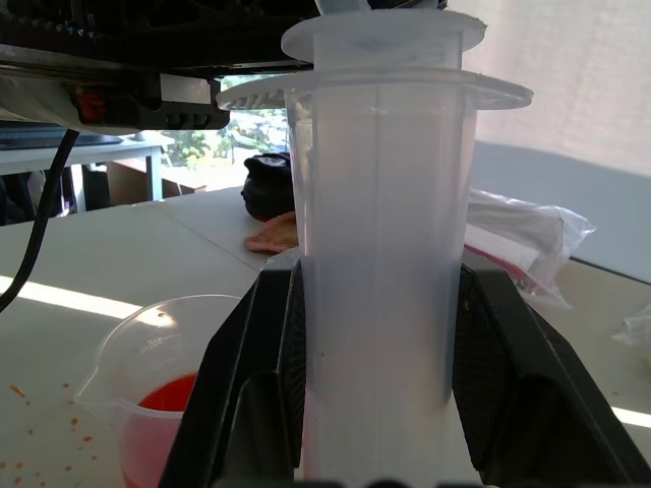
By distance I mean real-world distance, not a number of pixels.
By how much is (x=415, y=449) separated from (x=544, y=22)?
0.765m

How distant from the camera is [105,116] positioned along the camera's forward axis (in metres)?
0.104

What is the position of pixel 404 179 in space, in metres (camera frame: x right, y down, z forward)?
(0.015, -0.012, 0.073)

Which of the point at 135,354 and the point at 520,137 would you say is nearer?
the point at 135,354

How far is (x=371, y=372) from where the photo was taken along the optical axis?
85 millimetres

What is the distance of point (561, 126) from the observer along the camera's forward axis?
2.172ft

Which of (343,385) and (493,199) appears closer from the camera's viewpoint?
(343,385)

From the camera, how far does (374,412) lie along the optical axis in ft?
0.286

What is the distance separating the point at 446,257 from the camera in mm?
78

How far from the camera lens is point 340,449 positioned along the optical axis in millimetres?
90

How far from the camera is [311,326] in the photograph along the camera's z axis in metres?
0.085

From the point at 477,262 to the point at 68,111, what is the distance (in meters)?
0.113

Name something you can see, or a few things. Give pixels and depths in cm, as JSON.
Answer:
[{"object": "syringe", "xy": [381, 255], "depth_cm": 7.7}]

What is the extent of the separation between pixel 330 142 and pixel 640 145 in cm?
73.5

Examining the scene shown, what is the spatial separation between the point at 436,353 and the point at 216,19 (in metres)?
0.085

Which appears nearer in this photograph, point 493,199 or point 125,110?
point 125,110

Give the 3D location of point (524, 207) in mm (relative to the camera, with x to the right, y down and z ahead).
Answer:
(300, -55, 586)

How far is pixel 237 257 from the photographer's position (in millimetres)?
536
